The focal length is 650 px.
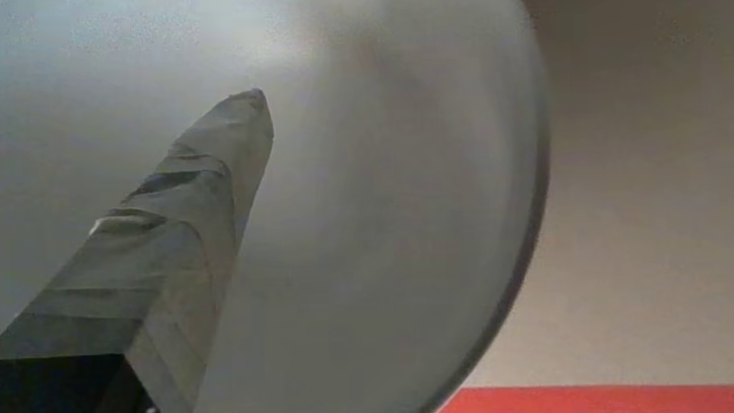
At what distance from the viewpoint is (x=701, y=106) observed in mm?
160

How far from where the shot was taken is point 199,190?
0.333ft

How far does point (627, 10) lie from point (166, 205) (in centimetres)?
12.8

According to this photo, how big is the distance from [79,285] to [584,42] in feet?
0.432

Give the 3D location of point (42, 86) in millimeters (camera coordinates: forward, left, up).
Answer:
(145, 67, 25)

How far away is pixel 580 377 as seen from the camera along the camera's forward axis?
15.8 centimetres

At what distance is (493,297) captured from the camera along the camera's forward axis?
0.356ft

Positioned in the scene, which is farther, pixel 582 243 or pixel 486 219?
pixel 582 243

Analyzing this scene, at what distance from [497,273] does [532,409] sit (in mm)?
63

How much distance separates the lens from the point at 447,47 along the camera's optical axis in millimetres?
132

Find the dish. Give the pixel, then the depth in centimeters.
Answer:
(116, 38), 15.1 centimeters

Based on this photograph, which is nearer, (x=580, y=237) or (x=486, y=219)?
(x=486, y=219)

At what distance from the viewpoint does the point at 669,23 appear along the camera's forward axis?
6.37 inches

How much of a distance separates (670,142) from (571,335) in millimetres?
56

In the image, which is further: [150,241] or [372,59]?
[372,59]

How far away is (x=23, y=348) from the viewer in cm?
7.9

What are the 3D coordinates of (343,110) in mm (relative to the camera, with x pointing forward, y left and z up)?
(158, 5, 23)

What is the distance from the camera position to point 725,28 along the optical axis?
16.0cm
